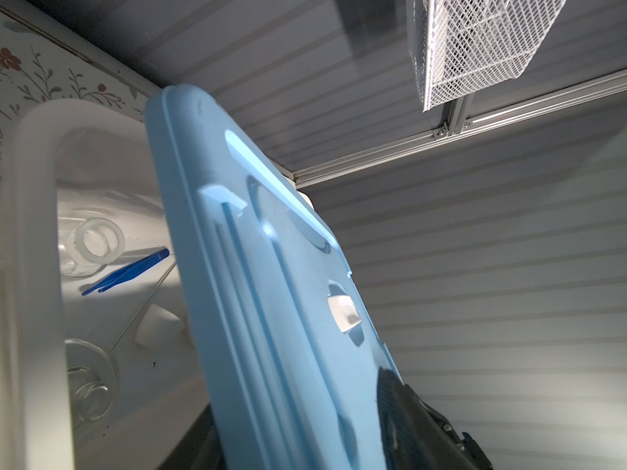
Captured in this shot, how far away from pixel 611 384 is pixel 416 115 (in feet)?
2.19

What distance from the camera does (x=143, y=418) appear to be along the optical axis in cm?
28.4

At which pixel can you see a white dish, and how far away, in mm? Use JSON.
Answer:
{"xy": [156, 330], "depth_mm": 295}

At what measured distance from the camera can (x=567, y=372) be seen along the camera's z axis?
0.58 meters

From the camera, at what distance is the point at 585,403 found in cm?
56.3

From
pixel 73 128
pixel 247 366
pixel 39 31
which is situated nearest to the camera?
pixel 247 366

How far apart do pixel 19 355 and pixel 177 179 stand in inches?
3.40

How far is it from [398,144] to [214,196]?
73.7cm

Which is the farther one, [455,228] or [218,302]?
[455,228]

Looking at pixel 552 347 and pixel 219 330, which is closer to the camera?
pixel 219 330

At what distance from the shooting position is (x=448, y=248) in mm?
685

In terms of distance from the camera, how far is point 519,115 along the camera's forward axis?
0.64 meters

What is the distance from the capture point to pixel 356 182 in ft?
2.62

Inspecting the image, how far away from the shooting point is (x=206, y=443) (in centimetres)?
6.3

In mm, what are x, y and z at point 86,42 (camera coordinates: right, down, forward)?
(-270, -213, 308)

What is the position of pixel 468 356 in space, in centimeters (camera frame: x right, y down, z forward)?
(37.9, 27.9, 65.2)

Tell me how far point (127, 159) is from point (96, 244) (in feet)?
0.28

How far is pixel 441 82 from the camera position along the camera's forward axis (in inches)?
11.82
